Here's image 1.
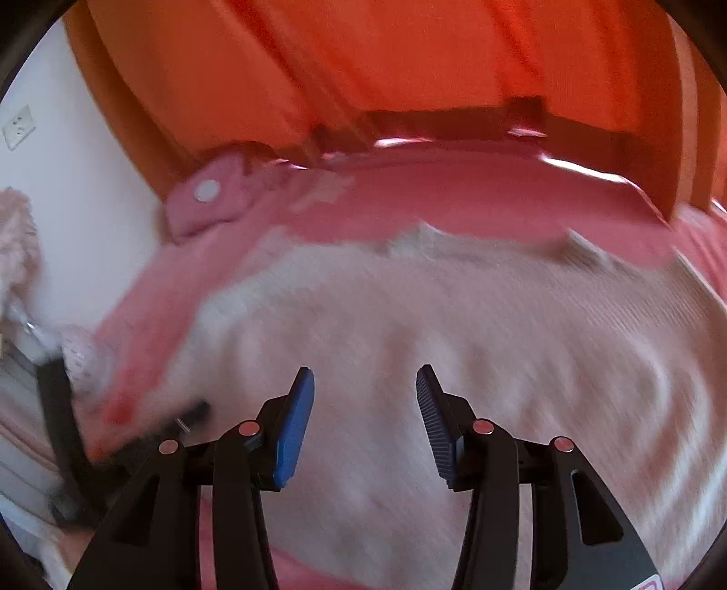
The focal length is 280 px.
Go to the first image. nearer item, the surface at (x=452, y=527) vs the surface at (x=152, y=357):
the surface at (x=452, y=527)
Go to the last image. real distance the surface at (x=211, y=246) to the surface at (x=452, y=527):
513 mm
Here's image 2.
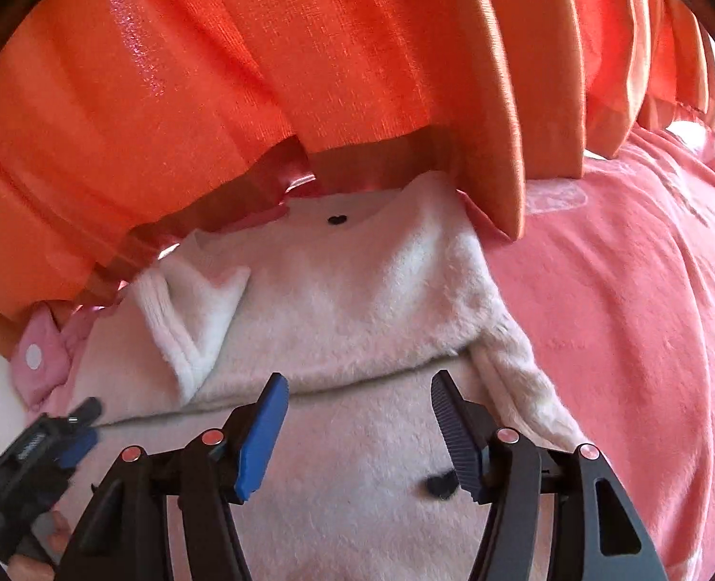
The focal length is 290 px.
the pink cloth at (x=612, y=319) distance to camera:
147 mm
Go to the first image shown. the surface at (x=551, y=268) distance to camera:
187 mm
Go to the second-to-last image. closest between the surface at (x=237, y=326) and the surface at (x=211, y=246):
the surface at (x=237, y=326)
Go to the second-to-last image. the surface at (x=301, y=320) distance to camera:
236 mm
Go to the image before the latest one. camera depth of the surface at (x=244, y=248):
401 mm
